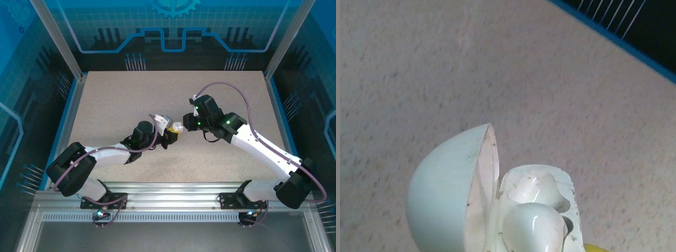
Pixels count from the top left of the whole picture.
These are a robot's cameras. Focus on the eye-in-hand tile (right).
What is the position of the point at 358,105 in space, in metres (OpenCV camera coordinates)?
(-0.135, -0.019, 0.307)

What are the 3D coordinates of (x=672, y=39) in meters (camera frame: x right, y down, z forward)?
(0.300, -0.158, 0.583)

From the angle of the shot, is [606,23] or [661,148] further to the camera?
[606,23]

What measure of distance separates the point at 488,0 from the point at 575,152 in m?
0.33

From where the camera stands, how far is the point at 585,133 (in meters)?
0.38

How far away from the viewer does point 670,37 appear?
58.4 cm

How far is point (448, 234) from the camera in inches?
2.28

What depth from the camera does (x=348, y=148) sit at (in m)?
0.27

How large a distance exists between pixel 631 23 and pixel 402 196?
1.790 ft

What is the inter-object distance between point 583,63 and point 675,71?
22.5cm

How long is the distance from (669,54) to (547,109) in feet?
1.15

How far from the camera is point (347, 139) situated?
27.6cm

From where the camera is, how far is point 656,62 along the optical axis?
0.61 meters

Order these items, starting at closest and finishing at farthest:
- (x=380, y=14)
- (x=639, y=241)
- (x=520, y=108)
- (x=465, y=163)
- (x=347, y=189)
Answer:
(x=465, y=163) < (x=347, y=189) < (x=639, y=241) < (x=520, y=108) < (x=380, y=14)

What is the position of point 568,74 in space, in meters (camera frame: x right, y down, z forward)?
(0.085, -0.072, 0.460)

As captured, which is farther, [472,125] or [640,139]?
[640,139]

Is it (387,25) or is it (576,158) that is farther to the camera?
(387,25)

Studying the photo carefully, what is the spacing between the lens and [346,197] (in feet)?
0.79

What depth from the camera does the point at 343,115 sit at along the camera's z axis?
0.29m

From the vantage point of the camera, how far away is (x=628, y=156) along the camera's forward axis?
36.6 cm

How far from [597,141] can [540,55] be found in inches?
6.60

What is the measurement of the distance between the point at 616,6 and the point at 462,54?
1.199 ft

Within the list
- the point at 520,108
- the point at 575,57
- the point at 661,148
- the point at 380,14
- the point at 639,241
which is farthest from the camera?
the point at 575,57
